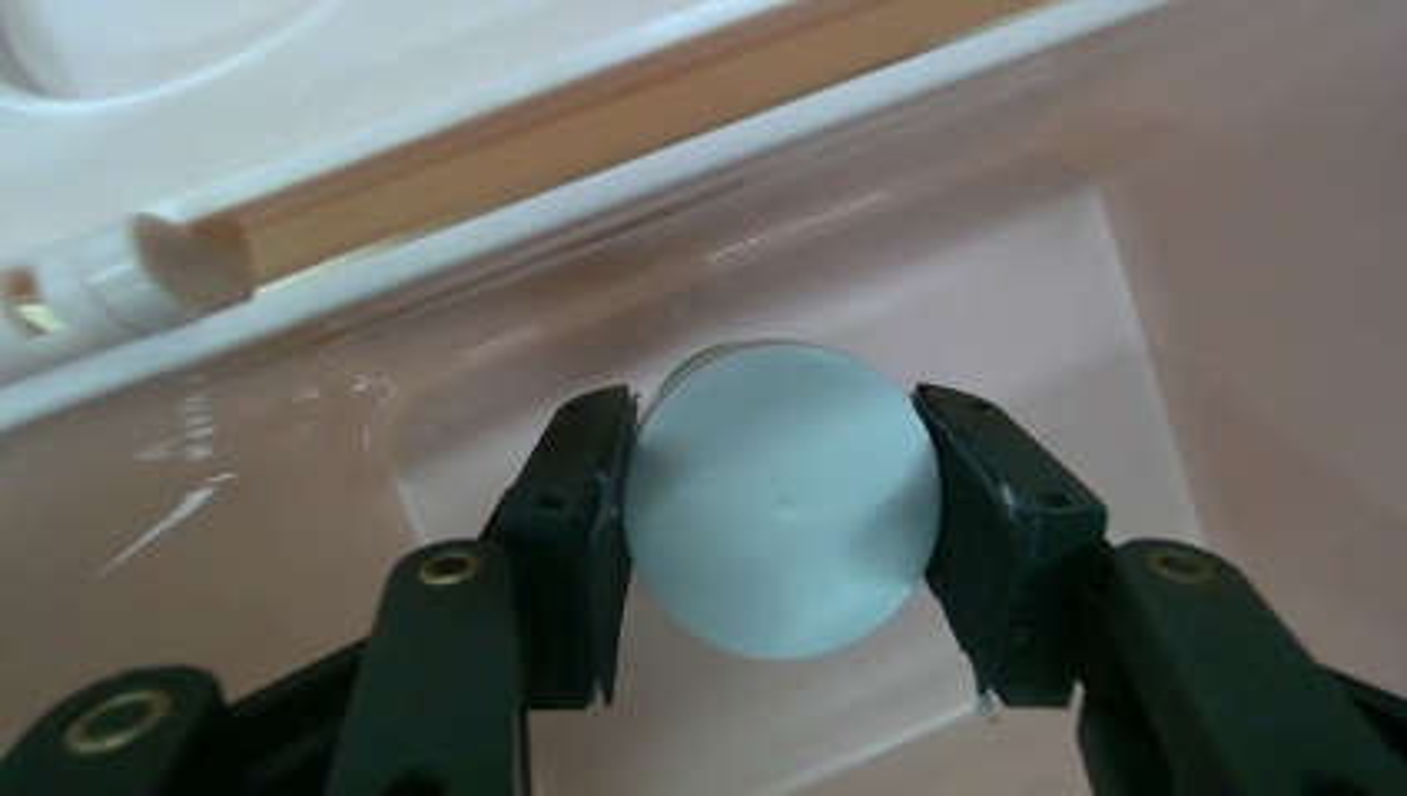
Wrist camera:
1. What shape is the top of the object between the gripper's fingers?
Round, like a flat disc.
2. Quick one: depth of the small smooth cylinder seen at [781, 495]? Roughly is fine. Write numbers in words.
eight centimetres
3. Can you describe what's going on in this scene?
A dark two-fingered gripper is holding a pale blue object with a round, flat top. It is over a shiny, light-coloured plastic container, and a white plastic part with a hinge-like piece runs along the container's edge.
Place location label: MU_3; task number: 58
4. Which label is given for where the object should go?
MU_3
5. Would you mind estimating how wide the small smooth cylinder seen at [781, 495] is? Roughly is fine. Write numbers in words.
four centimetres
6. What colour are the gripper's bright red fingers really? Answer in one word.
Black
